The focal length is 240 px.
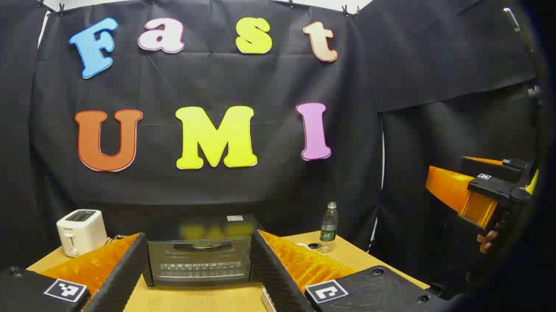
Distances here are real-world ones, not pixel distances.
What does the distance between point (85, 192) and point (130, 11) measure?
0.999m

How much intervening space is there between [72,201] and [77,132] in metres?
0.333

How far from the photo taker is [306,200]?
100.3 cm

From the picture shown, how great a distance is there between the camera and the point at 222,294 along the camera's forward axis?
19.44 inches

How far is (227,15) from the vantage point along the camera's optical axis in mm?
921

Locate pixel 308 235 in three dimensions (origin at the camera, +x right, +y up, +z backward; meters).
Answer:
(0.141, -0.359, -0.898)

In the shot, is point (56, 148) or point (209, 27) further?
point (209, 27)

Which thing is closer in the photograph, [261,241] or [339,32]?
[261,241]

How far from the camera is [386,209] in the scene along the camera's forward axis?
1.048m

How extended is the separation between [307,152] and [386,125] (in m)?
0.444

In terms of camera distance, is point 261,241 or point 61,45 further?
point 61,45

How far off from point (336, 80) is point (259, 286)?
0.983 meters

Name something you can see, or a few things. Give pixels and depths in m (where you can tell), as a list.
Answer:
- electric oven [199,261]: 0.491 m
- white toaster [81,231]: 0.469 m
- water bottle [328,225]

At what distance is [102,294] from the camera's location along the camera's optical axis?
2.25 inches

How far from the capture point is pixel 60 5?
1.870ft

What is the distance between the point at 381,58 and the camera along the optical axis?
1066 millimetres

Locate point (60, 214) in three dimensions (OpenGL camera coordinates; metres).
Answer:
(-0.872, -0.324, -0.640)

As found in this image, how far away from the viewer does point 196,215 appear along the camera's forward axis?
0.837m
